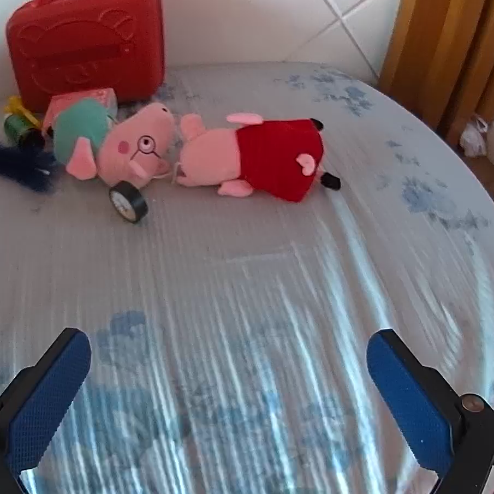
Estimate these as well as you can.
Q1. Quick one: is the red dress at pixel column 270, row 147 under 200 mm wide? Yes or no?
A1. Yes

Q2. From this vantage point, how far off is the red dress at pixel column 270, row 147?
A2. Roughly 40.2 cm

